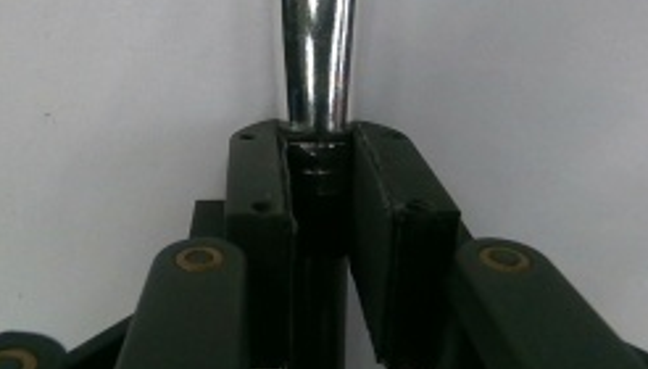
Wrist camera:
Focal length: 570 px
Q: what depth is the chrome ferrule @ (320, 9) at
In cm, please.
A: 8.1 centimetres
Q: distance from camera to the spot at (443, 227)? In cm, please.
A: 7.5 centimetres
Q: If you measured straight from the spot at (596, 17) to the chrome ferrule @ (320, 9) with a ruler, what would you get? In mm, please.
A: 56 millimetres
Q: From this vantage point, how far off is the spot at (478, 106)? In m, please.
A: 0.109 metres
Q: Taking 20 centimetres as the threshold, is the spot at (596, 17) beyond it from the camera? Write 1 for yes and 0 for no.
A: 0
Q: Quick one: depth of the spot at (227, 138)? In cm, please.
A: 10.6 centimetres
